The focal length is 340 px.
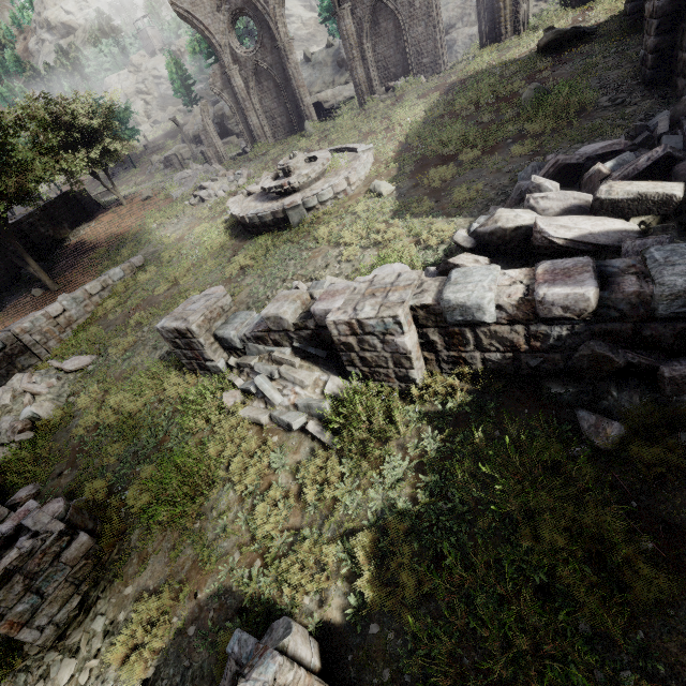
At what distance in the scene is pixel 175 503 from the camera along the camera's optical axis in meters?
6.07

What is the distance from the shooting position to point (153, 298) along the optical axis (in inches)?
519

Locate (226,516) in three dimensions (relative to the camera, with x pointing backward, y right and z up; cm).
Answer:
(-549, -186, -277)

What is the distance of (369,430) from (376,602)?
227 centimetres

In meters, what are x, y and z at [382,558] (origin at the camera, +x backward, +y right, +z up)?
(-4.30, 0.49, -2.71)

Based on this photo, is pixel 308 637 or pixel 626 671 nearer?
pixel 626 671

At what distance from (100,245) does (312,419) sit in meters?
22.7

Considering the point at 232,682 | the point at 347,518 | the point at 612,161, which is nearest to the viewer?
the point at 232,682

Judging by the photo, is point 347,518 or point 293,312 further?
point 293,312

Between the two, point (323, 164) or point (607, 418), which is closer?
point (607, 418)

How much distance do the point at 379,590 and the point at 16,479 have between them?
9380mm

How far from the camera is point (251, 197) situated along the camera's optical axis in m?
14.8

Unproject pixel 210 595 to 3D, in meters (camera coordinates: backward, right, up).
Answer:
(-4.80, -1.85, -3.53)

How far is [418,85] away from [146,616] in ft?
77.4

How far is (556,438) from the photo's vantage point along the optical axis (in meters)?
4.29

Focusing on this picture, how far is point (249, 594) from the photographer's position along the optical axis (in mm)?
4594

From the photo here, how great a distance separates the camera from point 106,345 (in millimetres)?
11891

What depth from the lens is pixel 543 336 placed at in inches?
177

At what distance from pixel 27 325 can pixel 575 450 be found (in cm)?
1687

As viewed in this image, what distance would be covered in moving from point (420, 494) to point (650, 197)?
5.18 m

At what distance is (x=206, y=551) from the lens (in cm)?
526

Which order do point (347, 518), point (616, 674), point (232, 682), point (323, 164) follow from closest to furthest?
point (616, 674) → point (232, 682) → point (347, 518) → point (323, 164)

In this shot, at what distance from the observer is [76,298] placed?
14172 millimetres
